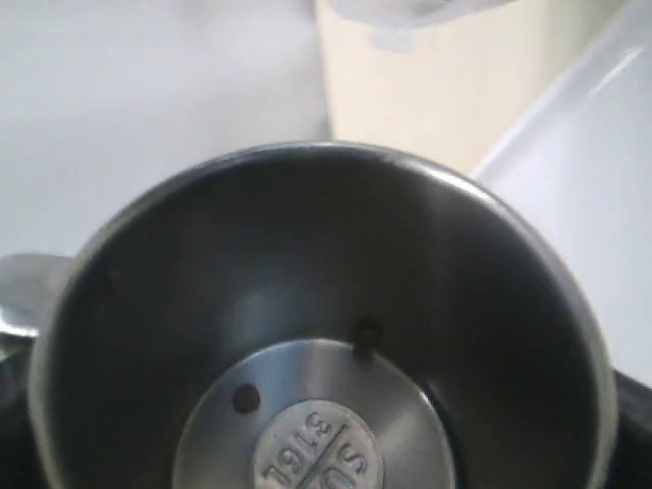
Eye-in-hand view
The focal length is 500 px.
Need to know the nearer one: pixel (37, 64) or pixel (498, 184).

pixel (37, 64)

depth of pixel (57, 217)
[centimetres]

30.7

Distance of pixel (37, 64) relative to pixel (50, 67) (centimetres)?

0.7

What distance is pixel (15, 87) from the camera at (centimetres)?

28.5

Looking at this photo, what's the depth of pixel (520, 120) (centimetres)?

31.8

